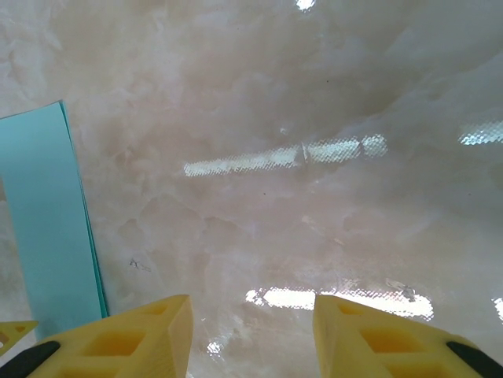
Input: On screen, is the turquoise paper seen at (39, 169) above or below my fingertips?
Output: above
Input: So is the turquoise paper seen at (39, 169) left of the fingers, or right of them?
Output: left
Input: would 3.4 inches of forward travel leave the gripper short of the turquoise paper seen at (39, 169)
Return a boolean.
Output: true
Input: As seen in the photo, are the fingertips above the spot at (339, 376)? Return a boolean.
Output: true
